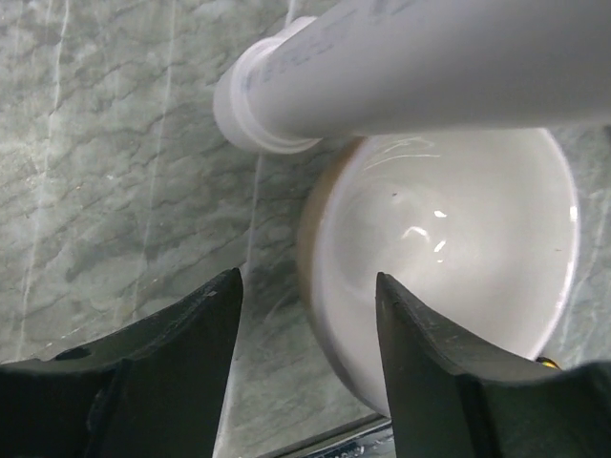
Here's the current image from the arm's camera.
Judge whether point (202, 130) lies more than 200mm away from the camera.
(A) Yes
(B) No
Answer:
B
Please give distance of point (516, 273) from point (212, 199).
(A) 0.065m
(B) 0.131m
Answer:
B
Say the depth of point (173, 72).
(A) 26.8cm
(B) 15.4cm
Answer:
B
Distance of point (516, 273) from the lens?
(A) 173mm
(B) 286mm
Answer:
A
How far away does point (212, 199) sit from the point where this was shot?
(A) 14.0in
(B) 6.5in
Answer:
B
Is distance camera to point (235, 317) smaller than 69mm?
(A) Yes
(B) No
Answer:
B
